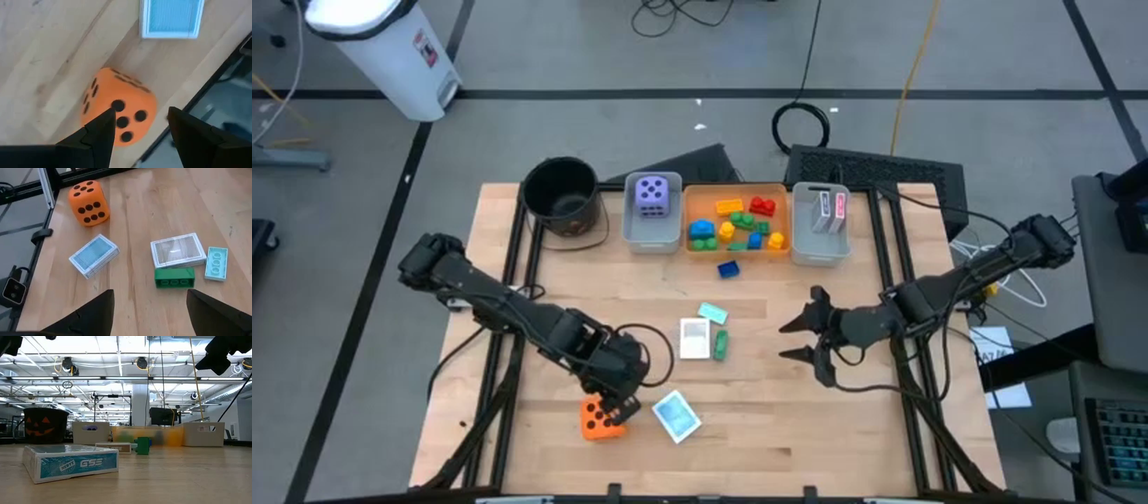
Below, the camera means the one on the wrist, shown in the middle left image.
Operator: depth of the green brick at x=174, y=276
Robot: Depth: 28.1 cm.
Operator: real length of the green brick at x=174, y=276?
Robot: It measures roughly 6.3 cm.
